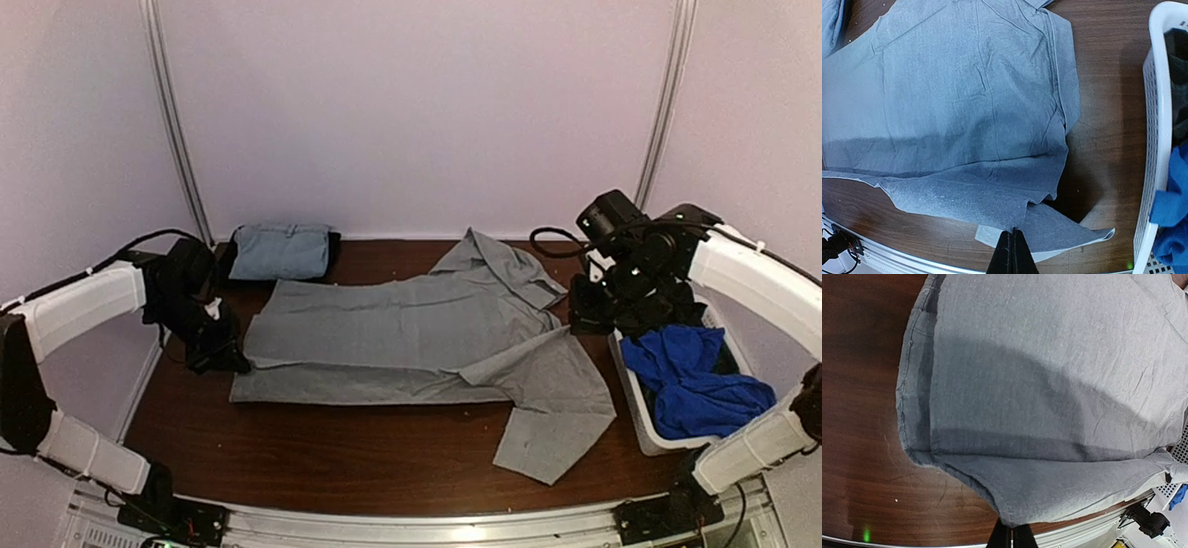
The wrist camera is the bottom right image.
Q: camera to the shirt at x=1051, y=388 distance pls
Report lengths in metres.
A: 0.19 metres
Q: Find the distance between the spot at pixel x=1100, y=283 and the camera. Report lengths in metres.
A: 0.16 metres
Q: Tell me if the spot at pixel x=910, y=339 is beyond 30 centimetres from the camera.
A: no
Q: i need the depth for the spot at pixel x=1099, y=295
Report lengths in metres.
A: 0.17 metres
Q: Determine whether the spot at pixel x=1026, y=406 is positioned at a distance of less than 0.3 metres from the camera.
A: yes
